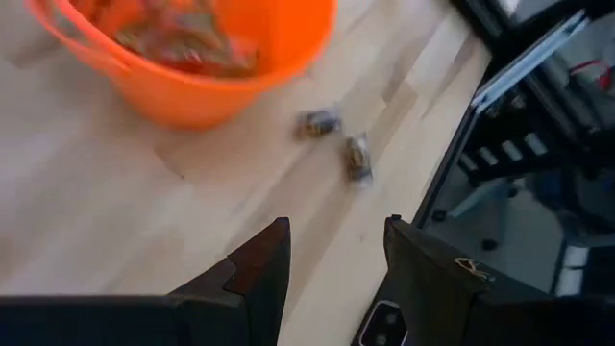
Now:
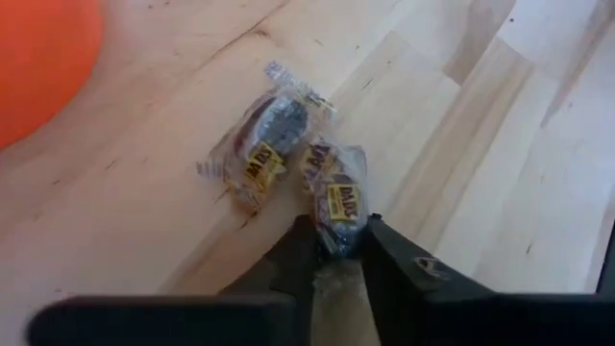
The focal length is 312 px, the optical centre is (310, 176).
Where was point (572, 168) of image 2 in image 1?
[427, 137]
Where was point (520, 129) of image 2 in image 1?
[410, 121]
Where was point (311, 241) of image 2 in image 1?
on the gripper
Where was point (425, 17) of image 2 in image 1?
[378, 70]
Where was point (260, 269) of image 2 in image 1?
on the gripper
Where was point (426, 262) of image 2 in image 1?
on the gripper
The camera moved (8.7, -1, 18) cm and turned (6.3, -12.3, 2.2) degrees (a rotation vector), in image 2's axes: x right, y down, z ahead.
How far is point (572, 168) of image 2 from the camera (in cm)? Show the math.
In image 1: (427, 137)
Lens distortion: small
Corrected for the turn = (427, 137) rotated by (-6.3, 12.3, -2.2) degrees = (509, 163)
Disparity in x = 509 - 572 = -63 px
Pixels from centre = 509 - 310 = 199 px
Depth = (focal length * move right - pixels from centre * move ahead) / disparity = (312 * 8.7 - 199 * 18) / (-63) = (2714.4 - 3582) / (-63) = -867.6 / (-63) = 13.8 cm
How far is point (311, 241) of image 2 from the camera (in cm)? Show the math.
In image 1: it moves with the camera, so can't triangulate
Depth by eye: about 8.5 cm
